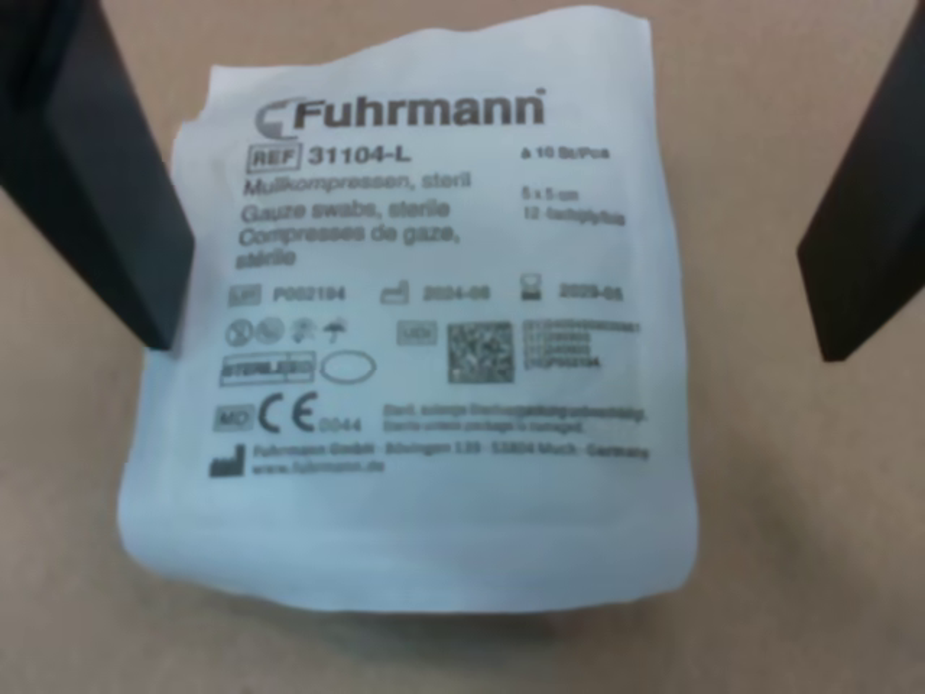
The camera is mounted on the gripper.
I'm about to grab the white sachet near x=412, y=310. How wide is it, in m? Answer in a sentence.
The width across the white sachet near x=412, y=310 works out to 0.068 metres.
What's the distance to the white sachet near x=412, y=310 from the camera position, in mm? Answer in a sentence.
In camera coordinates, the white sachet near x=412, y=310 has a depth of 117 millimetres.
